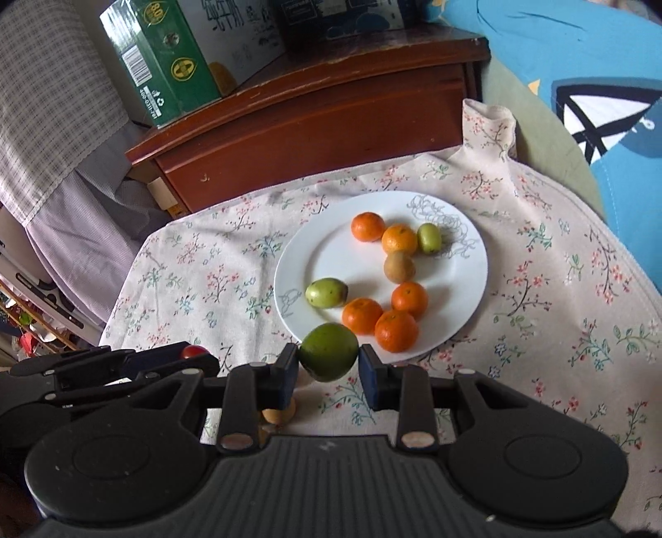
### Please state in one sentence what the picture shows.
The picture shows a black gripper holding a round green fruit in front of a white plate of assorted fruit on a floral cloth.

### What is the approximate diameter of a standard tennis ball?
About 6.7 centimetres

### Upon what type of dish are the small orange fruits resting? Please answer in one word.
Plate

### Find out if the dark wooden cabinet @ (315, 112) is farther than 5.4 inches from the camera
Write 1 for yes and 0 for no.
1

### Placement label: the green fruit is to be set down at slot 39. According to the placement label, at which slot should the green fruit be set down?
The green fruit should be set down at slot 39.

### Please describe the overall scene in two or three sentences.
A surface is covered with a pale cloth bearing a floral pattern, and a white plate with orange, green and brown fruit rests on it. In the foreground, a black two-jawed gripper holds a round green fruit near the edge of the plate. Behind the cloth are a reddish-brown wooden piece of furniture with boxes on top and a bright blue fabric with a printed design.

